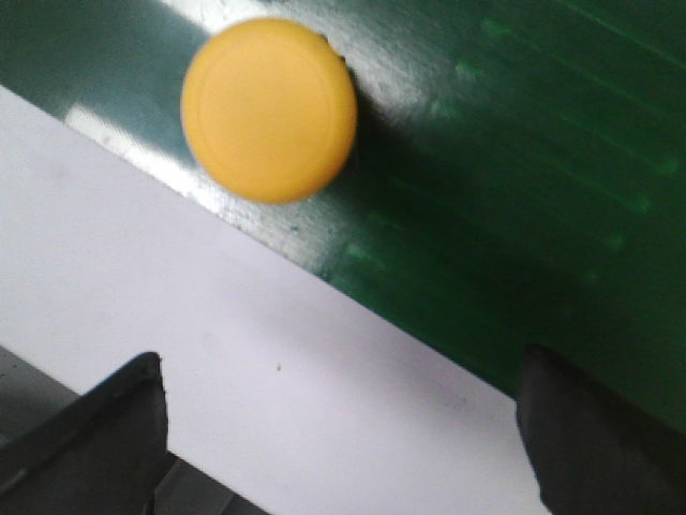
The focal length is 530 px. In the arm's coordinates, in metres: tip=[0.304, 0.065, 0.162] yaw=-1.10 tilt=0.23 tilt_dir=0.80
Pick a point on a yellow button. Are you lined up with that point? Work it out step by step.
Yellow button: at (270, 106)
Where the gripper would land: (367, 298)
Gap right in the image ≈ -0.017 m
Gap up in the image ≈ 0.063 m
Image right, in the arm's axes = (cos(yaw), sin(yaw)) = (cos(-1.10), sin(-1.10)) = (0.454, -0.891)
Image up, in the arm's axes = (-sin(yaw), cos(yaw)) = (0.891, 0.454)
Move = gap right × image right + gap up × image up = -0.017 × (0.454, -0.891) + 0.063 × (0.891, 0.454) = (0.048, 0.044) m
Goal = tip + move = (0.304, 0.065) + (0.048, 0.044) = (0.352, 0.109) m
Distance to move = √(0.048² + 0.044²) = 0.065 m
Lined up (within 0.02 m)? 0.065 ≥ 0.02, so no
